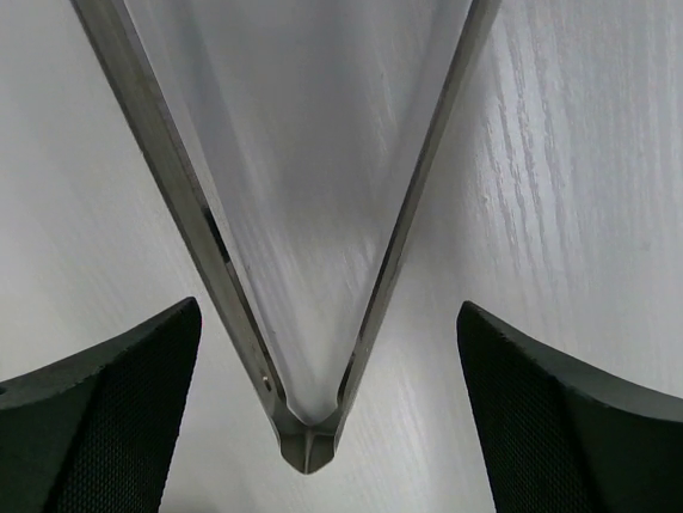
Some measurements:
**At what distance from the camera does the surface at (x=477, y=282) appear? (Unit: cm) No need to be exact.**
approximately 17 cm

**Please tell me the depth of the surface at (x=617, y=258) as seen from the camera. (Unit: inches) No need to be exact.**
approximately 6 in

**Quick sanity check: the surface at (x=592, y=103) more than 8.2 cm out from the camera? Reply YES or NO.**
YES

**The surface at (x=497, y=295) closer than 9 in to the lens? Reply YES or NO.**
YES

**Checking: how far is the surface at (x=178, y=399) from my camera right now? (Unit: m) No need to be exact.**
approximately 0.13 m

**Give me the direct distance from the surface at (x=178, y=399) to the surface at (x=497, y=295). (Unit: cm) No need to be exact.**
approximately 11 cm

